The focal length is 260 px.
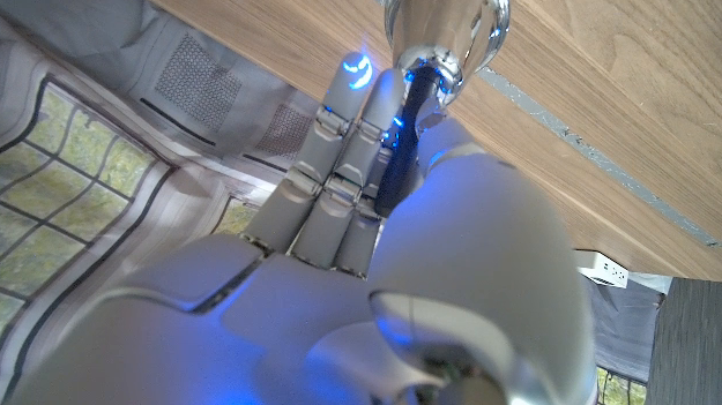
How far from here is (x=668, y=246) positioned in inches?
18.93

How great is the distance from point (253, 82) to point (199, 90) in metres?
0.090

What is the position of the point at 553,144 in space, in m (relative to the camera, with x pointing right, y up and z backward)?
(0.276, 0.076, -0.361)

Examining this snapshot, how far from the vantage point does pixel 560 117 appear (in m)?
0.315

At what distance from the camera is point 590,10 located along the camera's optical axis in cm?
21.2

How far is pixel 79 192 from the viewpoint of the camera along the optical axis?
362 millimetres

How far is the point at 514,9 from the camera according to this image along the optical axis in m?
0.233

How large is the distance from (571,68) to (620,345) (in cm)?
80.2

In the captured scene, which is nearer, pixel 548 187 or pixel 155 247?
pixel 155 247

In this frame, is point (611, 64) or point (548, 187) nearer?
point (611, 64)

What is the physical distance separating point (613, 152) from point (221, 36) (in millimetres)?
612

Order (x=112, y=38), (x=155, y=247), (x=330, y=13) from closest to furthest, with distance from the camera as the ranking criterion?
1. (x=330, y=13)
2. (x=155, y=247)
3. (x=112, y=38)

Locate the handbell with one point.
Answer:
[444, 28]

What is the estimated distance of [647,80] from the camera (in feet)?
0.787

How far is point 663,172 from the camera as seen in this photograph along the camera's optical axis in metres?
0.327

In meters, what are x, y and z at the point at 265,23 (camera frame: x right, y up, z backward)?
(-0.136, 0.236, -0.378)

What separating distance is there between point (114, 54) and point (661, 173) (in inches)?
31.90

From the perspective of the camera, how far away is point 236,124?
1.528 feet
